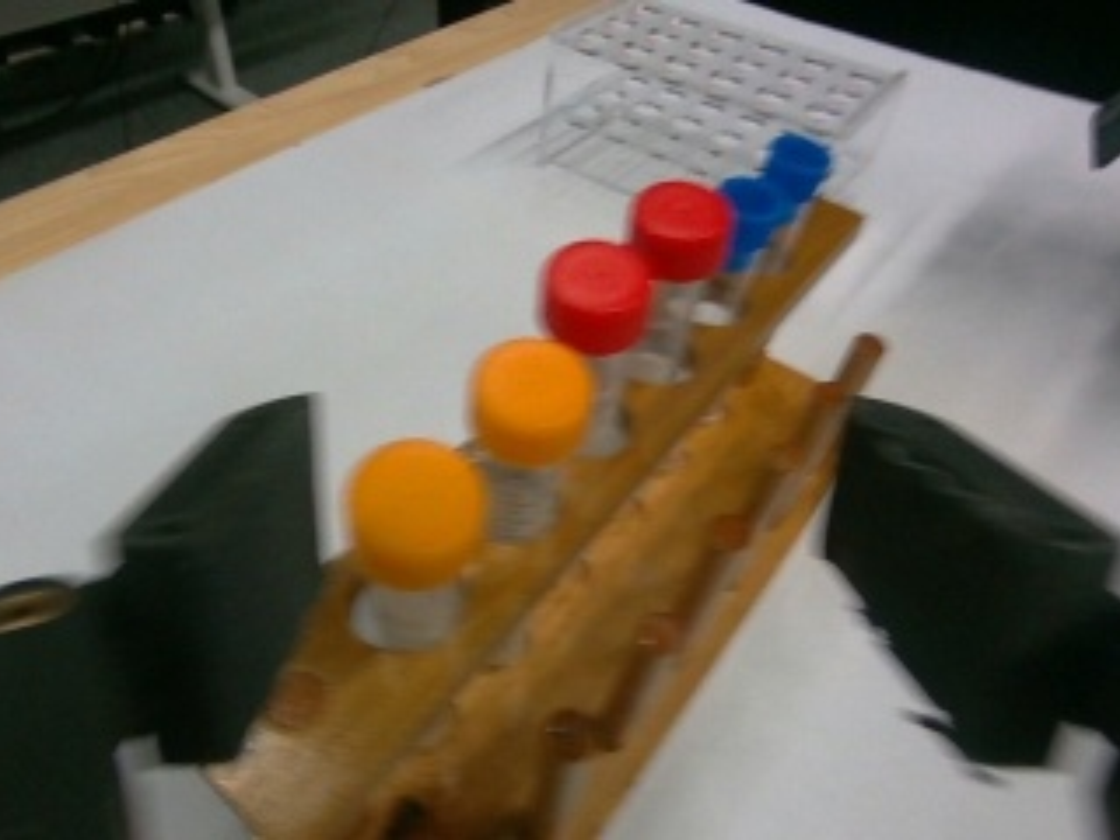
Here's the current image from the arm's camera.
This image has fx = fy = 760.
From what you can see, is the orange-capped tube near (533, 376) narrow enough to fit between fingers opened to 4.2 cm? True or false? true
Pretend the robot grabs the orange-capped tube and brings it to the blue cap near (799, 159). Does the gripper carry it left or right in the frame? right
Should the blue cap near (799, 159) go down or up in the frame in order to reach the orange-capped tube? down
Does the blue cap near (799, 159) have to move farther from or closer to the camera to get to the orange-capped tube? closer
